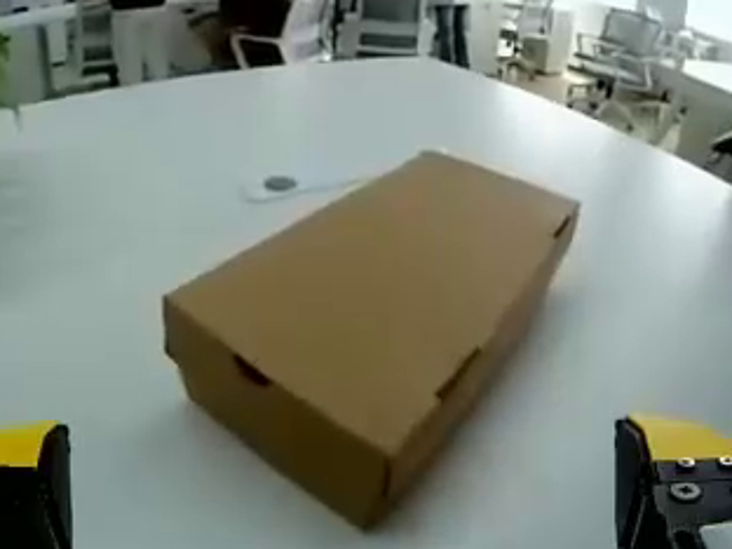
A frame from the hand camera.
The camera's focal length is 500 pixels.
1. Seen from the camera, which is farther off, the spot at pixel (566, 479) or the spot at pixel (289, 24)?
Looks like the spot at pixel (289, 24).
2. When you look at this photo, can you tell me which of the two, the spot at pixel (320, 179) or the spot at pixel (160, 388), is positioned farther away from the camera that took it?
That would be the spot at pixel (320, 179).
3. Which of these is closer to the viewer: the spot at pixel (533, 78) or the spot at pixel (620, 263)?
the spot at pixel (620, 263)
4. Estimate, in the real 3D scene, the distance from the spot at pixel (320, 179) to the spot at pixel (289, 24).
Estimated: 224.3 centimetres.
